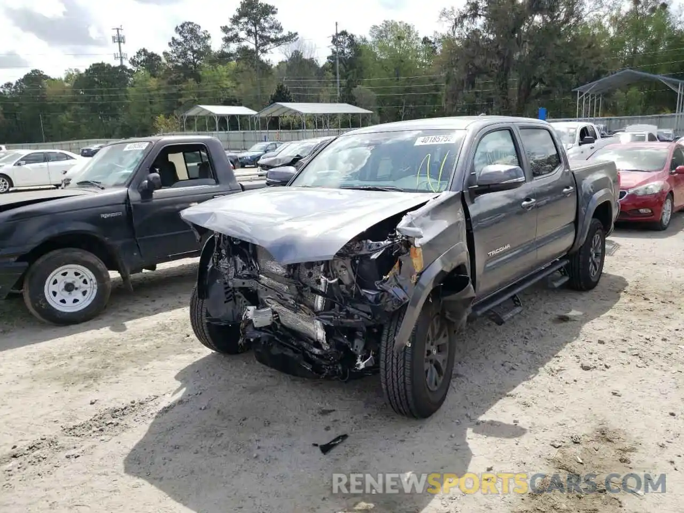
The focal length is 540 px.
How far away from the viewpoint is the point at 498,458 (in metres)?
3.26

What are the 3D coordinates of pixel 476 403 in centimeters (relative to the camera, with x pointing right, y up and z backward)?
(98, -107, -393)

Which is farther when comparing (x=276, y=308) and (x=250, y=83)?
(x=250, y=83)

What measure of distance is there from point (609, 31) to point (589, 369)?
2836 inches

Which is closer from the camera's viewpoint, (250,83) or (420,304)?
(420,304)

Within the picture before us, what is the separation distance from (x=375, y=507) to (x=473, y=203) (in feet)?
7.43

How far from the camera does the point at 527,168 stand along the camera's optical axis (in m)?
5.00

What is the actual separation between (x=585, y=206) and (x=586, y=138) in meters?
10.2

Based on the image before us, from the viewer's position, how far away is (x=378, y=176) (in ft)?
14.3

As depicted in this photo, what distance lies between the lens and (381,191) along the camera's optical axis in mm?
4125

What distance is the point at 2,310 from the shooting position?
6.44 meters

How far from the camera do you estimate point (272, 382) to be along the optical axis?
432cm

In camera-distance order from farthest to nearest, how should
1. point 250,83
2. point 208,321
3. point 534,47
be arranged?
point 250,83
point 534,47
point 208,321

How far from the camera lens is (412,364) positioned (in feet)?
11.0

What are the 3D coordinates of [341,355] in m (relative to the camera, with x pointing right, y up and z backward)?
(-0.01, -0.63, -3.47)

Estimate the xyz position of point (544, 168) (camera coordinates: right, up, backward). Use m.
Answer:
(2.00, 0.88, -5.34)

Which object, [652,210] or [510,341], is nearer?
[510,341]

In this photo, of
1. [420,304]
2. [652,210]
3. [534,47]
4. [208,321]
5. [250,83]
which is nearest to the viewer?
[420,304]

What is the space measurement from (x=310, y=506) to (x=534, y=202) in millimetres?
3328

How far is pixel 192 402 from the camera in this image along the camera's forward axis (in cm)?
405

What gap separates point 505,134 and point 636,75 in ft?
122

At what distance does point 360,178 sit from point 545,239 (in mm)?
2029

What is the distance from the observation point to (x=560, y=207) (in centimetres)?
542
